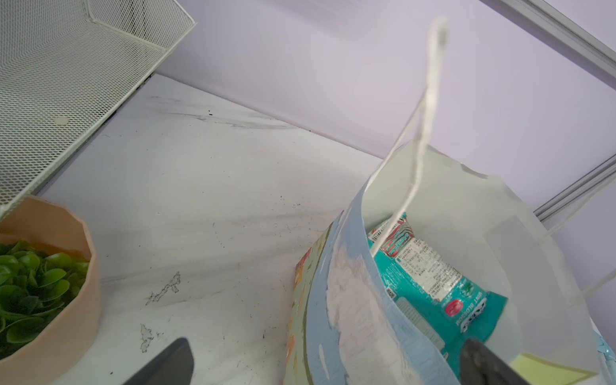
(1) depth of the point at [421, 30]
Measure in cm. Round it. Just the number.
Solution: 52
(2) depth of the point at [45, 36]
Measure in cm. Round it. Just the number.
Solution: 34
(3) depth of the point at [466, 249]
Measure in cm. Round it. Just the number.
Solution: 29
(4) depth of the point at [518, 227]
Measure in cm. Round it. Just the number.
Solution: 25
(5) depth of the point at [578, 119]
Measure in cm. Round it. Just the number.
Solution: 61
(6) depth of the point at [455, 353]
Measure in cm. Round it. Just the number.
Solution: 23
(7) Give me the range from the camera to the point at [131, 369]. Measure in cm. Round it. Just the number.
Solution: 29
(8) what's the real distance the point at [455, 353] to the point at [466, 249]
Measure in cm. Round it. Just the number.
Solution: 11
